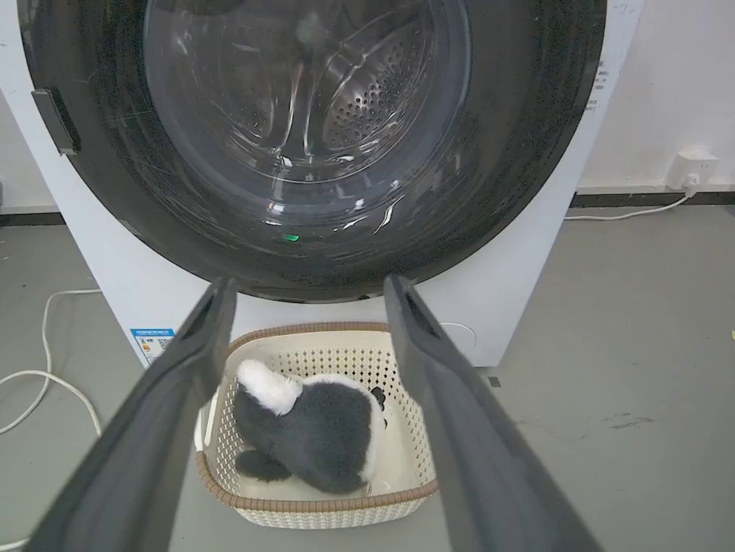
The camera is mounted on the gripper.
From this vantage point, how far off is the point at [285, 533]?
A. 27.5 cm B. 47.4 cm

B. 47.4 cm

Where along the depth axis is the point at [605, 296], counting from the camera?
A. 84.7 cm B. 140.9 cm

A. 84.7 cm

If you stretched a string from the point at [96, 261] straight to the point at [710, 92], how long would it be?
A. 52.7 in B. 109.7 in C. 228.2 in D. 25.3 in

A. 52.7 in

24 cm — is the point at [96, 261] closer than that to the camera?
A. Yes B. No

B. No

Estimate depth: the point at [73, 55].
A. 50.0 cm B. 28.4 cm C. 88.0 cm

B. 28.4 cm

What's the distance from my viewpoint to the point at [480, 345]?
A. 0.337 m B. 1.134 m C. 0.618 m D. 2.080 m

C. 0.618 m

